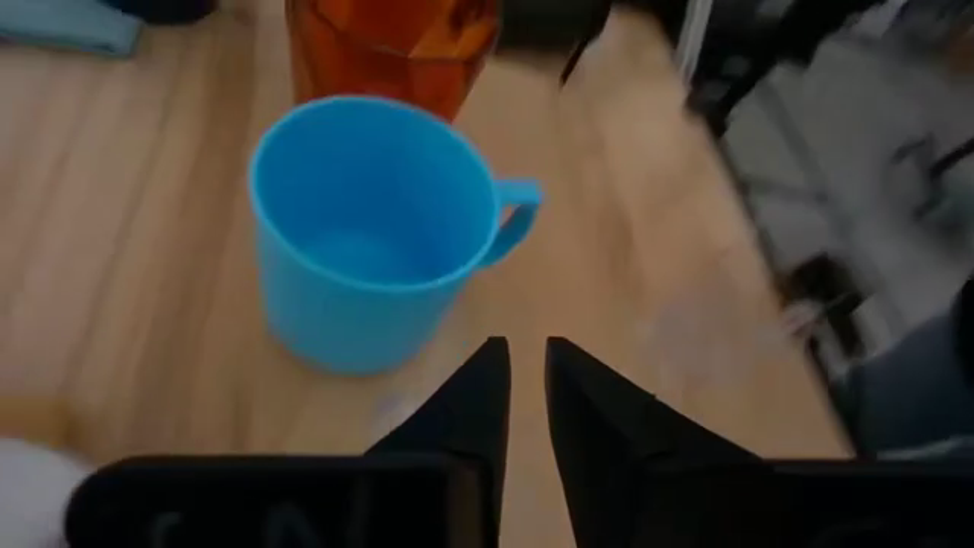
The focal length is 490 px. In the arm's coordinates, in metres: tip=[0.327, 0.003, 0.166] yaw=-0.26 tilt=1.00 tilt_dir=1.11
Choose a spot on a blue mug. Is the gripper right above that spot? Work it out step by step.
Blue mug: at (381, 200)
Going straight down, the gripper lands at: (404, 511)
Offset right in the image ≈ -0.038 m
Offset up in the image ≈ 0.113 m
Image right, in the arm's axes = (cos(yaw), sin(yaw)) = (cos(-0.26), sin(-0.26)) = (0.966, -0.257)
Image up, in the arm's axes = (-sin(yaw), cos(yaw)) = (0.257, 0.966)
Move = offset right × image right + offset up × image up = -0.038 × (0.966, -0.257) + 0.113 × (0.257, 0.966) = (-0.008, 0.119) m
Target = tip + move = (0.327, 0.003) + (-0.008, 0.119) = (0.319, 0.122) m
Distance to move = √((-0.008)² + 0.119²) = 0.119 m
Lined up (within 0.02 m)? 0.119 ≥ 0.02, so no
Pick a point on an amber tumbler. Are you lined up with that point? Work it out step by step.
Amber tumbler: at (397, 58)
Going straight down, the gripper lands at: (404, 511)
Offset right in the image ≈ -0.042 m
Offset up in the image ≈ 0.128 m
Image right, in the arm's axes = (cos(yaw), sin(yaw)) = (cos(-0.26), sin(-0.26)) = (0.966, -0.257)
Image up, in the arm's axes = (-sin(yaw), cos(yaw)) = (0.257, 0.966)
Move = offset right × image right + offset up × image up = -0.042 × (0.966, -0.257) + 0.128 × (0.257, 0.966) = (-0.008, 0.134) m
Target = tip + move = (0.327, 0.003) + (-0.008, 0.134) = (0.319, 0.137) m
Distance to move = √((-0.008)² + 0.134²) = 0.134 m
Lined up (within 0.02 m)? 0.134 ≥ 0.02, so no
